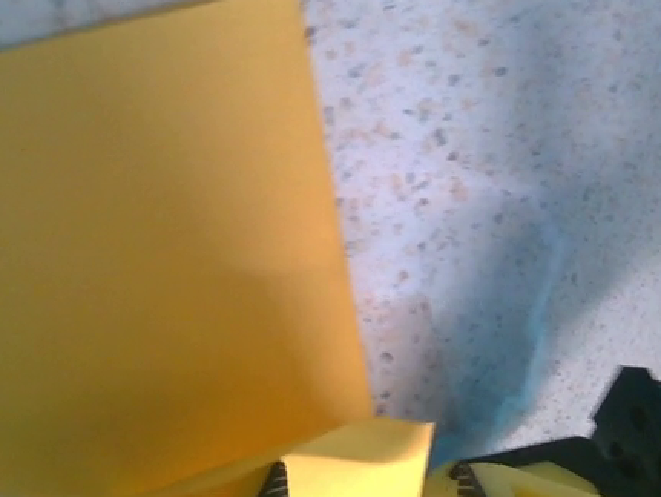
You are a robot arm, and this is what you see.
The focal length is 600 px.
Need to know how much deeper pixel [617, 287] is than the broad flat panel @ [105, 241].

approx. 0.176 m

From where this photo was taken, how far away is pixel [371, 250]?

approx. 0.126 m

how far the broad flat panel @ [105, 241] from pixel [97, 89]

approx. 0.020 m

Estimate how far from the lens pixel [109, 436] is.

approx. 0.091 m

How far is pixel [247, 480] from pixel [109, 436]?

approx. 0.025 m

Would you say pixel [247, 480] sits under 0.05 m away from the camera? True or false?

false

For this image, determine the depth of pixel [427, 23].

approx. 0.121 m

